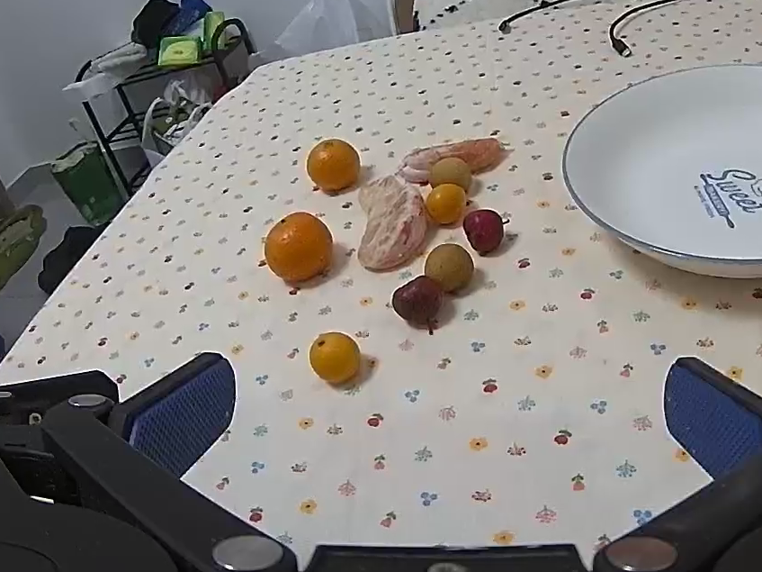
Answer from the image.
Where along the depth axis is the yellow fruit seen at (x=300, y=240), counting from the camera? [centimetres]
About 39.5 centimetres

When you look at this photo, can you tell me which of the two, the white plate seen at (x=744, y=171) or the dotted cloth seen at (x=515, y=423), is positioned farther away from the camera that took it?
The white plate

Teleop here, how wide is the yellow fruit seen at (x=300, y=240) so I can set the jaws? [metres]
About 0.042 metres

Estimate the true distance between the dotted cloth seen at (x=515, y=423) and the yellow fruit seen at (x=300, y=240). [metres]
About 0.178 metres

